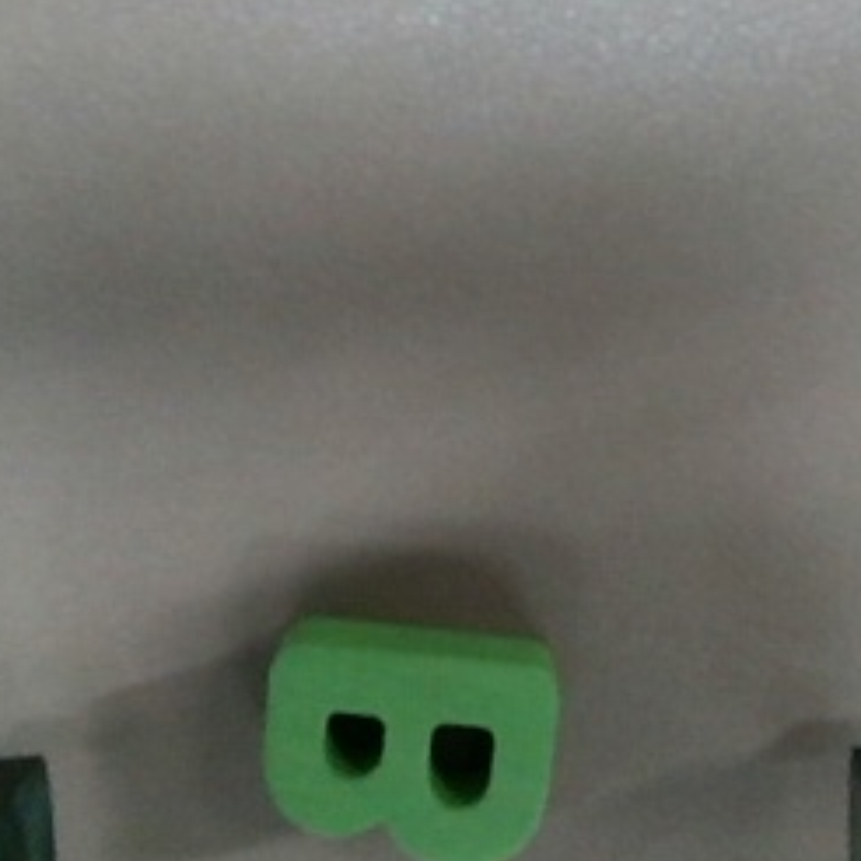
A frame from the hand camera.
Operator: the small green letter at pixel (407,729) how wide
Measure in m.
Robot: 0.030 m, roughly.
Operator: i need the depth for the small green letter at pixel (407,729)
Measure in m.
Robot: Close to 0.144 m.
